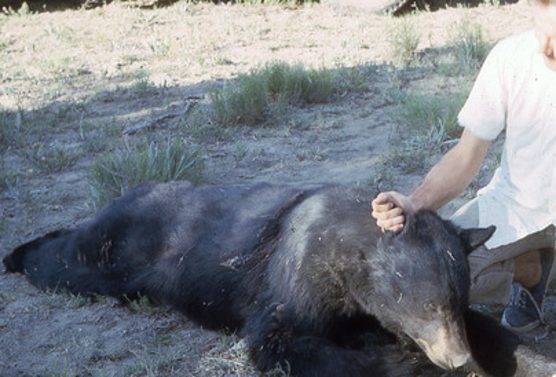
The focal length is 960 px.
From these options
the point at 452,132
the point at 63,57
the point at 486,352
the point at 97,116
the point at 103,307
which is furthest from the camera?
the point at 63,57

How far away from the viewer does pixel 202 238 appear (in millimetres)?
4459

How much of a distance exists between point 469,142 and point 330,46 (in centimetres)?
511

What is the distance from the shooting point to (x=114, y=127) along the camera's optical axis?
22.9 feet

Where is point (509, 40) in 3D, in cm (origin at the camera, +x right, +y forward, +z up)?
(91, 370, 58)

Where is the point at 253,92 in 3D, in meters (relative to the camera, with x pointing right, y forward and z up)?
(-0.17, 6.97, 0.69)

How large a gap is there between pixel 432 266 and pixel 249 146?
10.4ft

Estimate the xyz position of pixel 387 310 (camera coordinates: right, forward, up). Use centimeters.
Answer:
(42, 365, -46)

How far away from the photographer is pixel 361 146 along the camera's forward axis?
6281mm

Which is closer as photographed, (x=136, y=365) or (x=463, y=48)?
(x=136, y=365)

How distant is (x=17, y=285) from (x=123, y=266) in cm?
64

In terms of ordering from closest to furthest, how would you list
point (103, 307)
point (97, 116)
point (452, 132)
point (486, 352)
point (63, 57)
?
point (486, 352)
point (103, 307)
point (452, 132)
point (97, 116)
point (63, 57)

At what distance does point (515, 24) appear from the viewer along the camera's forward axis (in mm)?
8972

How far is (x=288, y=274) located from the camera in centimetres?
387

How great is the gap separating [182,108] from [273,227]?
11.0 ft

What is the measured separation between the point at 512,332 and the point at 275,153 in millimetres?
2786

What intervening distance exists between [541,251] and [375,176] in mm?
1765

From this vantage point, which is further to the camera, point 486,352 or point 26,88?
point 26,88

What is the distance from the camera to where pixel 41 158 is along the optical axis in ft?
21.2

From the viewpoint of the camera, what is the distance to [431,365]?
12.6 ft

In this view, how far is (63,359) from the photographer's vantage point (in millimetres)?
4107

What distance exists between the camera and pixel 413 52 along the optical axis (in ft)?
26.7

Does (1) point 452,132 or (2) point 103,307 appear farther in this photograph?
(1) point 452,132
